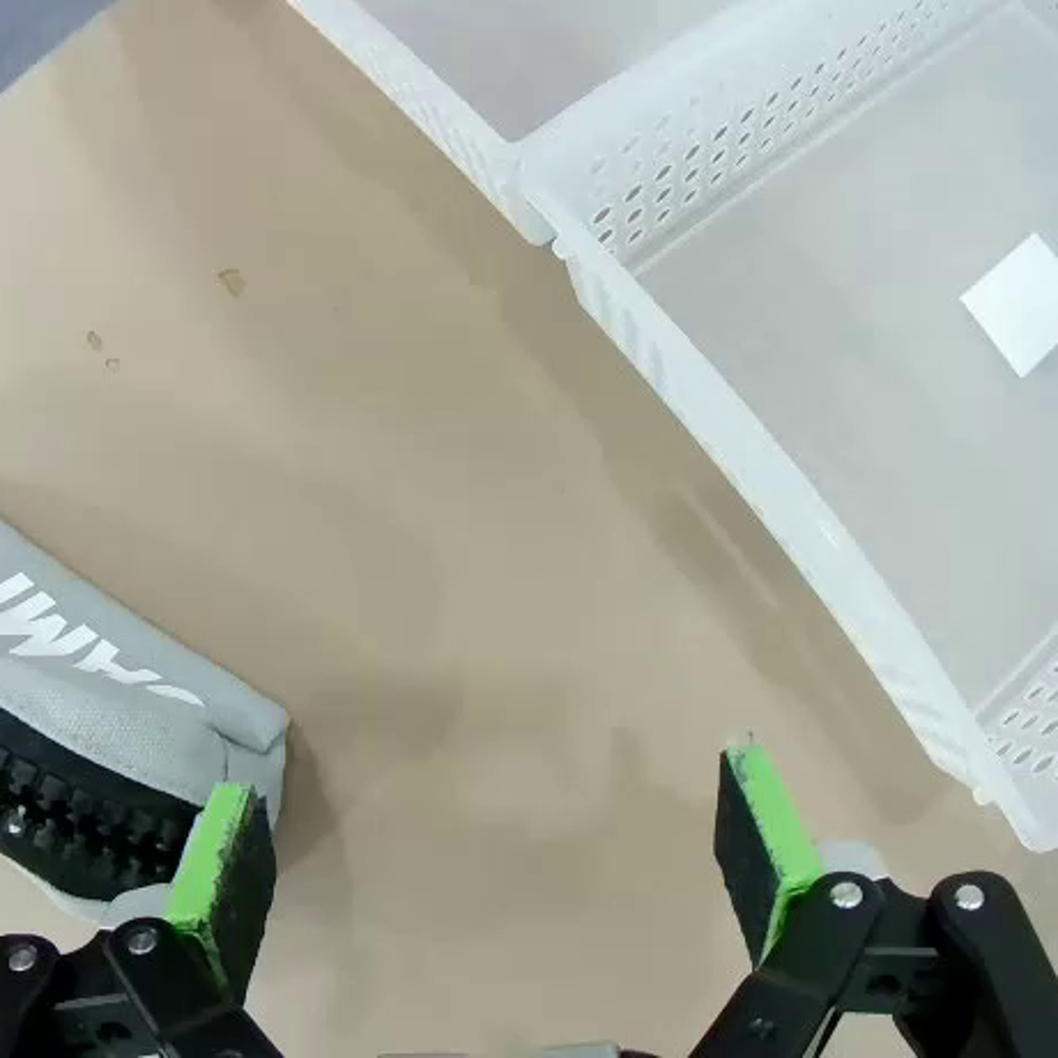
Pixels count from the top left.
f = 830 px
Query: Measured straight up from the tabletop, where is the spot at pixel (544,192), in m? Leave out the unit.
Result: 0.08
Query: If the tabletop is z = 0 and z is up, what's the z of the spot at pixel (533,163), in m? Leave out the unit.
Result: 0.08
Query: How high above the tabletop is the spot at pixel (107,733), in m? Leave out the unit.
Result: 0.08
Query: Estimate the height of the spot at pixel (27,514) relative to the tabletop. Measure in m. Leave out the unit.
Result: 0.00
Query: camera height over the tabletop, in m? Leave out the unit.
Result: 0.25
